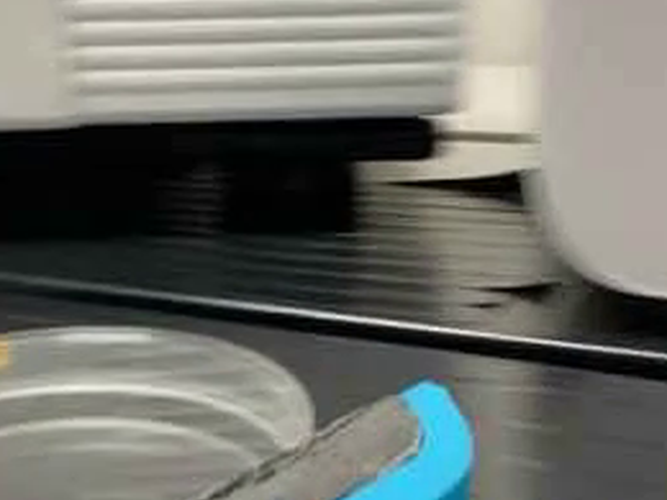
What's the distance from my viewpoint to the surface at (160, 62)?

Estimated at 28.2 centimeters.

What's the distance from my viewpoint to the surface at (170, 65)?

Estimated at 28.2 centimeters.

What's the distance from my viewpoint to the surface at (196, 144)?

Estimated at 29.5 centimeters.

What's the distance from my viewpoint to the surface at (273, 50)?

Estimated at 28.4 centimeters.

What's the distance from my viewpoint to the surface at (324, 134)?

Estimated at 29.4 centimeters.

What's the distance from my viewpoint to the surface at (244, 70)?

Estimated at 28.3 centimeters.

